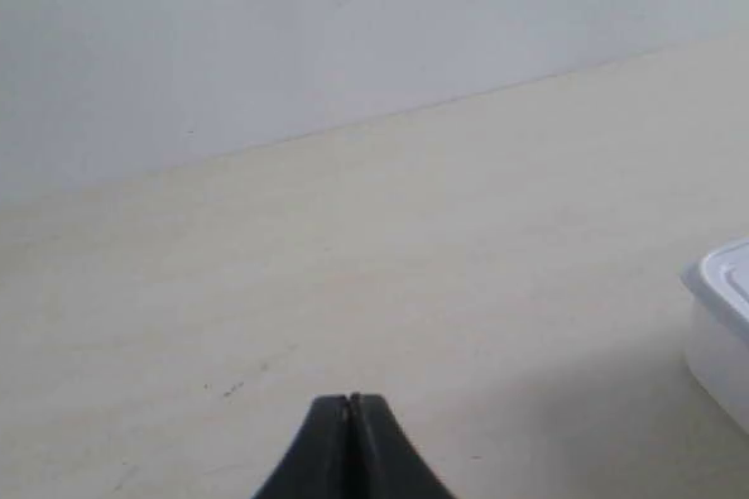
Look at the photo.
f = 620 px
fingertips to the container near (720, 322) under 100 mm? No.
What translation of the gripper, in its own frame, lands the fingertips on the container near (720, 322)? Right 171 mm, down 49 mm, forward 160 mm.
